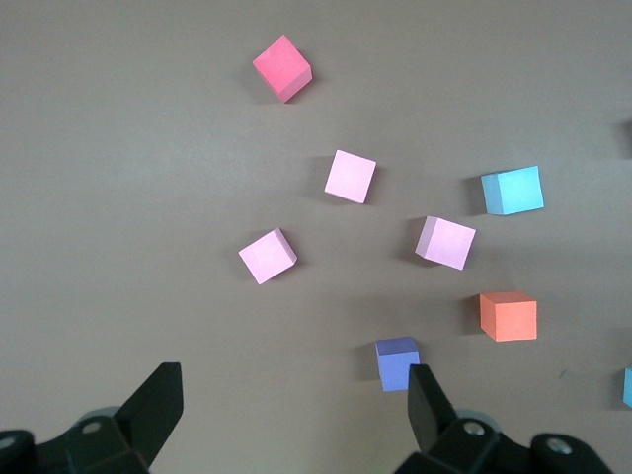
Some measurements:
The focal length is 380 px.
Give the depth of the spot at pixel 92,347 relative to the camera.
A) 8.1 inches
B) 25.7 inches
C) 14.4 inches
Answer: B
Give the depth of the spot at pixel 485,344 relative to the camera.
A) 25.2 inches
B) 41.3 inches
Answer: A
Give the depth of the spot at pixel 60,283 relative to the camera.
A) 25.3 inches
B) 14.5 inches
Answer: A
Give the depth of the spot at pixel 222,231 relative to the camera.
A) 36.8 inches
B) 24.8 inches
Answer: B
